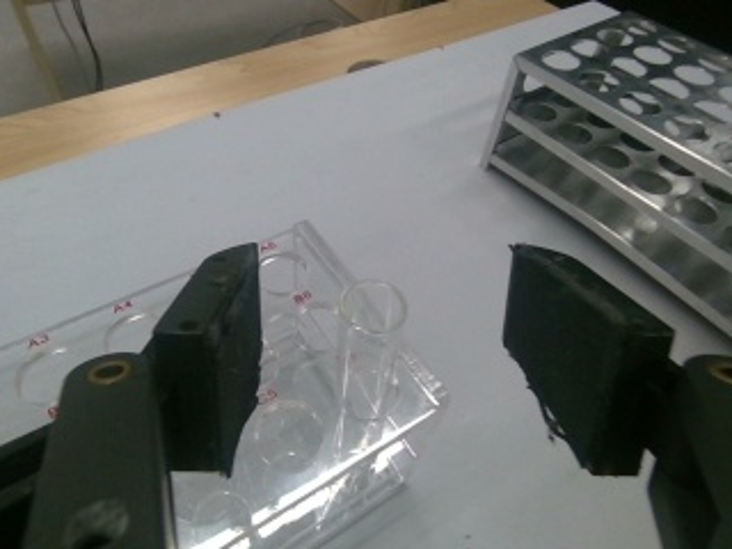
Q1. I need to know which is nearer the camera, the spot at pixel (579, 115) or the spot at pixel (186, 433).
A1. The spot at pixel (186, 433).

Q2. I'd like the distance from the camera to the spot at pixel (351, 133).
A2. 32.8 centimetres.

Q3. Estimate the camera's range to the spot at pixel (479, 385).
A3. 22.0 centimetres.

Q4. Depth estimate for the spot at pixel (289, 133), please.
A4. 32.2 centimetres.

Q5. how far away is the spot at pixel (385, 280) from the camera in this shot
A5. 25.2 centimetres.

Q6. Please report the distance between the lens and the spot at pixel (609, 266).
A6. 27.2 centimetres.

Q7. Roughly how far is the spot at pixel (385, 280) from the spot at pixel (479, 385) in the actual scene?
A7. 6.8 centimetres.

